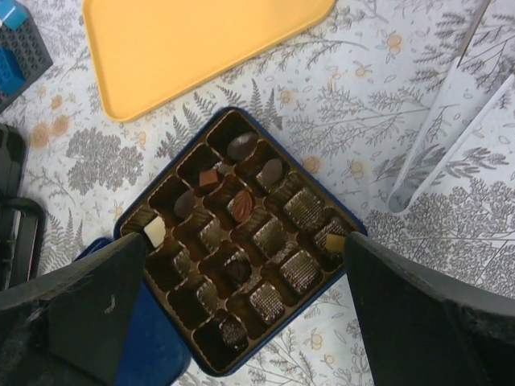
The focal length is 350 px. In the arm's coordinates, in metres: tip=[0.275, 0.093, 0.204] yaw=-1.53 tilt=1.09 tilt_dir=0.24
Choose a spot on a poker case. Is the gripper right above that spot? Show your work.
Poker case: at (2, 248)
Where the gripper would land: (313, 249)
Offset right in the picture ≈ -0.402 m
Offset up in the picture ≈ 0.005 m
Picture right, in the arm's axes = (cos(yaw), sin(yaw)) = (cos(-1.53), sin(-1.53)) = (0.041, -0.999)
Picture up, in the arm's axes = (-sin(yaw), cos(yaw)) = (0.999, 0.041)
Move = offset right × picture right + offset up × picture up = -0.402 × (0.041, -0.999) + 0.005 × (0.999, 0.041) = (-0.011, 0.402) m
New position = tip + move = (0.275, 0.093) + (-0.011, 0.402) = (0.264, 0.495) m
Length of the move = √((-0.011)² + 0.402²) = 0.402 m
Lined up (within 0.02 m)? 0.402 ≥ 0.02, so no
